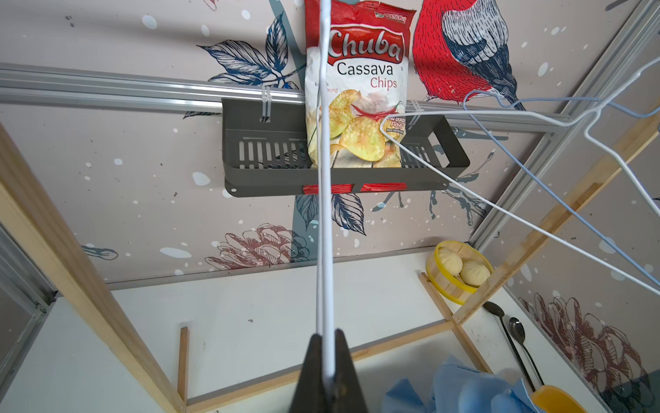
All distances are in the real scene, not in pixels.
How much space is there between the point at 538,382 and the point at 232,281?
730mm

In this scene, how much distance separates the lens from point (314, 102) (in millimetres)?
366

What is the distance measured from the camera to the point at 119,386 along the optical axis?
416mm

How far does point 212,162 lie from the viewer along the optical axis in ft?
1.573

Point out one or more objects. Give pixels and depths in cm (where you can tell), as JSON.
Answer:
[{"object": "white wire hanger", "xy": [325, 217]}, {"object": "black slatted wall basket", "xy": [343, 173], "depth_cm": 35.5}]

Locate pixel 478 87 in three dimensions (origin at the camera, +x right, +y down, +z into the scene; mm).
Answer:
(324, -244, 548)

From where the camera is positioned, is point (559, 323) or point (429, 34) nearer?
point (429, 34)

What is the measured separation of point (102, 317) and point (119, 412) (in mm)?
341

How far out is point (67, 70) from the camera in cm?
30.2

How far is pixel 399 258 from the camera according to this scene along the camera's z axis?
0.761 metres

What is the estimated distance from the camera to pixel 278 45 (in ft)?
1.284

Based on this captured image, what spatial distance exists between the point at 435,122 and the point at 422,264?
1.386 ft

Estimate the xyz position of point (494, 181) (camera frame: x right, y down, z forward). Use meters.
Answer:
(0.507, -0.074, 0.777)

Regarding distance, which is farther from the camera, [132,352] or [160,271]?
[160,271]

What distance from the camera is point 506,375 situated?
0.559 meters

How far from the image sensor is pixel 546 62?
0.548m

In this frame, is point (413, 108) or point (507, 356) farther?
point (507, 356)

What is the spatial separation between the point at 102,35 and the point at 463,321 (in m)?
0.819
